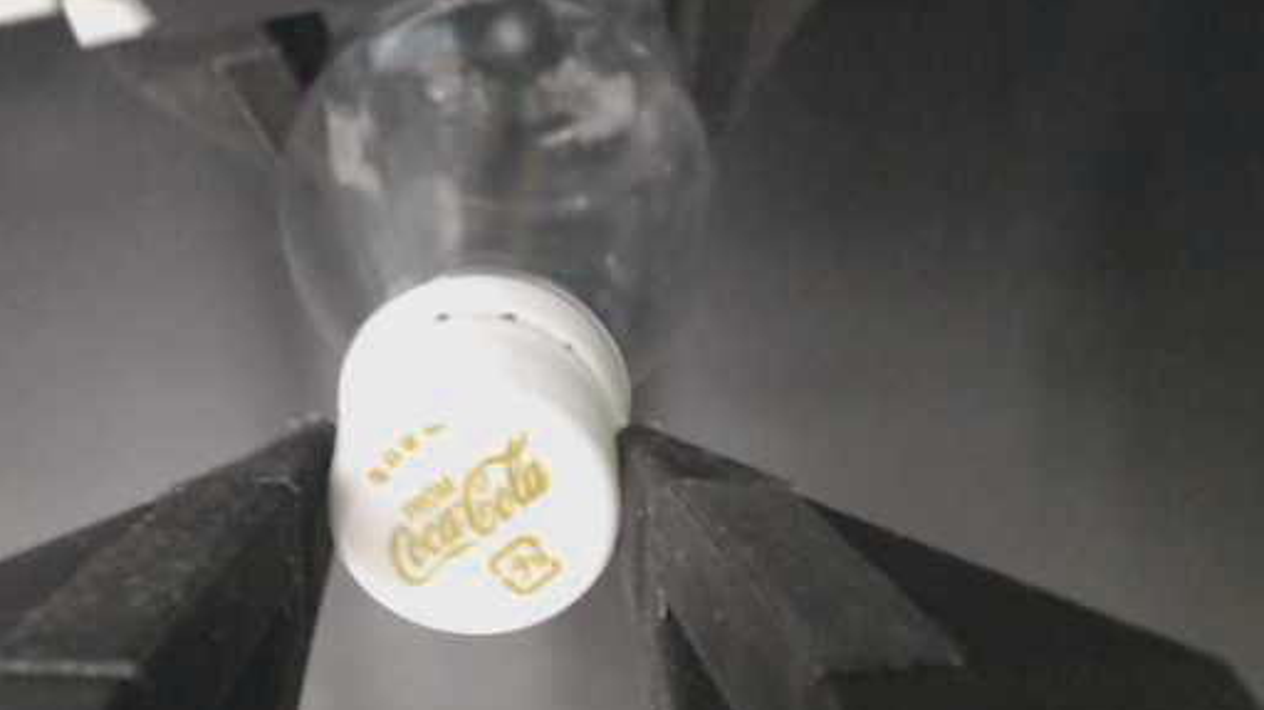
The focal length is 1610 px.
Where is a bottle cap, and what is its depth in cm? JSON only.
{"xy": [486, 389], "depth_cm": 15.3}
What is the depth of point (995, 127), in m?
0.346
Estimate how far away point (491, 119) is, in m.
0.214
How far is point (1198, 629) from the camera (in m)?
0.405
